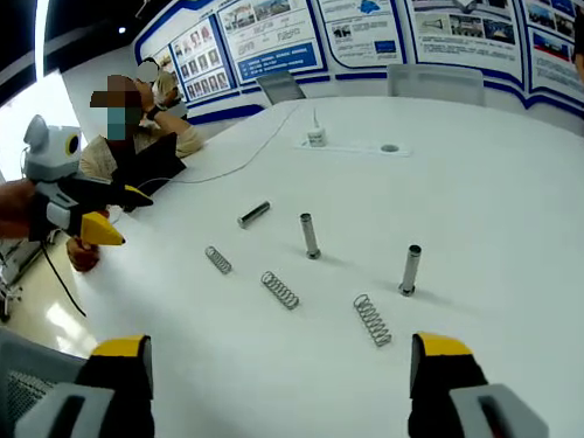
does the point at (250, 75) exceed 6 meters in distance from the camera
no
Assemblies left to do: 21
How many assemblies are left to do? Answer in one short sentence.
There are 21 assemblies left to do.
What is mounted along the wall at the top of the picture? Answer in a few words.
Display boards with text and pictures
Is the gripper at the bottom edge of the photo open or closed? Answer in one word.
Open
From where this photo was taken, how far away is the spring located at (373, 319)?
The spring located at (373, 319) sits about 0.20 meters away.
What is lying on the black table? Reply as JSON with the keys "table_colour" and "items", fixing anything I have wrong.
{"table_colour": "white, not black", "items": ["metal springs", "metal pins", "a small white bottle"]}
